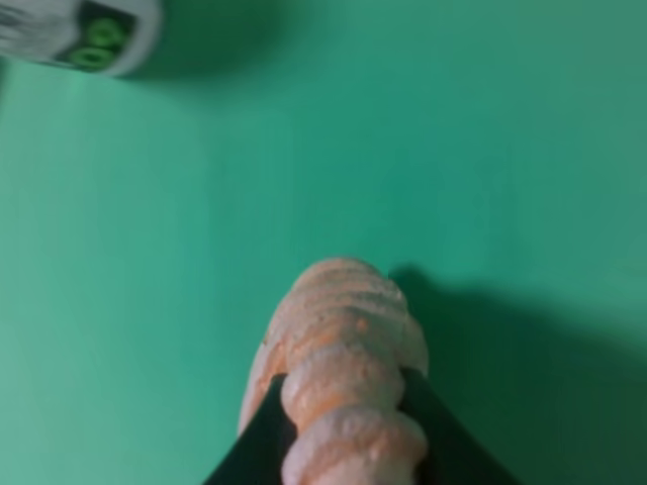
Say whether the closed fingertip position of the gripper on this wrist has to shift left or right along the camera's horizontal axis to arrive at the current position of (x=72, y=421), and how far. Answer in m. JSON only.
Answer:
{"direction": "left", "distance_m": 0.042}

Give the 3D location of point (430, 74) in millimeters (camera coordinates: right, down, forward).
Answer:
(37, -59, 207)

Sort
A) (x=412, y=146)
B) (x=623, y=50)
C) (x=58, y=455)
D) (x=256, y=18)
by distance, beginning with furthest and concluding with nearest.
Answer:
(x=256, y=18)
(x=412, y=146)
(x=623, y=50)
(x=58, y=455)

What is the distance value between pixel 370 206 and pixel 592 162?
2.82 inches

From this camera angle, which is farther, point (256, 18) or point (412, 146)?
point (256, 18)

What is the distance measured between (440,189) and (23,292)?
23.3 cm

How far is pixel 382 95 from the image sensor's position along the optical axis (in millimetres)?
216

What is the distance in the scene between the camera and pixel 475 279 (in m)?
0.193

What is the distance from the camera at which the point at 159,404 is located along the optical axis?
26.6cm

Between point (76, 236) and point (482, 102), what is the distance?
21.0 centimetres

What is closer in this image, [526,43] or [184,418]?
[526,43]

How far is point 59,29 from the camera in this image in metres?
0.247

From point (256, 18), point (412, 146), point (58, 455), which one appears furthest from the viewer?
point (256, 18)

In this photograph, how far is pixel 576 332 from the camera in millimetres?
175

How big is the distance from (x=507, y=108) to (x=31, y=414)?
0.870 feet

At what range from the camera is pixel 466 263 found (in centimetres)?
19.5

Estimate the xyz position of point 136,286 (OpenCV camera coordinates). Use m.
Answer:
(-0.084, 0.018, 0.280)

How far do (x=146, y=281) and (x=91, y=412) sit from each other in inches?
7.28

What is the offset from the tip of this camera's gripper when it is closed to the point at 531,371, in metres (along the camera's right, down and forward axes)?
(0.057, 0.006, 0.061)

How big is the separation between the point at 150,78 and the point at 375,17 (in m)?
0.116

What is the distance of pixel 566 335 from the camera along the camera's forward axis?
0.580 ft

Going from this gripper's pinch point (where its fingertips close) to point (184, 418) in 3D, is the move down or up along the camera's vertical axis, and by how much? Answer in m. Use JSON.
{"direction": "down", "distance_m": 0.041}

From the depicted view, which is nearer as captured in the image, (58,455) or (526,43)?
(58,455)

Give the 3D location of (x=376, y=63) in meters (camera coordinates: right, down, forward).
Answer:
(0.019, -0.065, 0.216)

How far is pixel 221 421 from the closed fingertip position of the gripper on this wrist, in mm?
140

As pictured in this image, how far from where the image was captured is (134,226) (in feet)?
0.931

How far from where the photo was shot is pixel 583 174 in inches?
7.04
